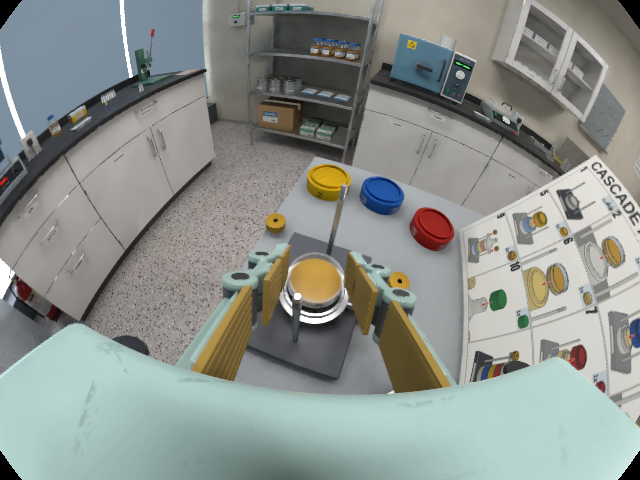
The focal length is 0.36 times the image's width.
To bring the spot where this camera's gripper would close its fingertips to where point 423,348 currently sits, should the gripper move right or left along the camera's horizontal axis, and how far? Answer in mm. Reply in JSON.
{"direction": "right", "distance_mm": 42}

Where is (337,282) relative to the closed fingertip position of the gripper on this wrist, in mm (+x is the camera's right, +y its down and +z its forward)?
(19, 14, 27)

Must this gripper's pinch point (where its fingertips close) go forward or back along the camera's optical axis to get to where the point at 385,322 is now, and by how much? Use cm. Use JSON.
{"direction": "back", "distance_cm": 7.8}

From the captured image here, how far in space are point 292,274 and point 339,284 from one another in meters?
0.047

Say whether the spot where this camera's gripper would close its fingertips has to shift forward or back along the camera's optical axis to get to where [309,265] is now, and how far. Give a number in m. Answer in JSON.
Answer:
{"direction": "forward", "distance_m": 0.036}

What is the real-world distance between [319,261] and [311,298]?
1.68 inches

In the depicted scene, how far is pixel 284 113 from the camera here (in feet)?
5.701

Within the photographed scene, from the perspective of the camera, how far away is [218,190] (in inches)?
62.76

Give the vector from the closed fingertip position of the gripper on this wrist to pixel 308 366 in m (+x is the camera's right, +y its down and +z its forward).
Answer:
(-0.010, 0.097, 0.008)

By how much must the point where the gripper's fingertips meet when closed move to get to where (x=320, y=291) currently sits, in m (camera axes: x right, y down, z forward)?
(0.002, 0.021, 0.019)

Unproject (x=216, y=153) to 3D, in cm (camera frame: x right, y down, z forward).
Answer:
(-96.8, -80.9, 190.6)

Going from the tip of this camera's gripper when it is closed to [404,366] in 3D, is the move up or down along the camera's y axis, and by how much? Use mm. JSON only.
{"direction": "down", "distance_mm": 26}

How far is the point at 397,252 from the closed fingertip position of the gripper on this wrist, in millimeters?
173

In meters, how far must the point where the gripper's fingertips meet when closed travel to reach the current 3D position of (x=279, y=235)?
0.140

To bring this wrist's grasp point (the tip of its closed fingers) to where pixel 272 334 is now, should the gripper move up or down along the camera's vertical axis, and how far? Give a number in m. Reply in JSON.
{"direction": "down", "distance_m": 0.070}

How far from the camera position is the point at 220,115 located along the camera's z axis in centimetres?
231.9

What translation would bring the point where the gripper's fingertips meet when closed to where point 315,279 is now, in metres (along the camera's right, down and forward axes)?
(-0.003, 0.011, 0.027)

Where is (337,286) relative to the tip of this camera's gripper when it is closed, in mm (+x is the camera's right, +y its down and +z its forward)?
(19, 17, 24)

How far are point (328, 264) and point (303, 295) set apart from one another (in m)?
0.044

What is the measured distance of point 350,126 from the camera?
1.608m
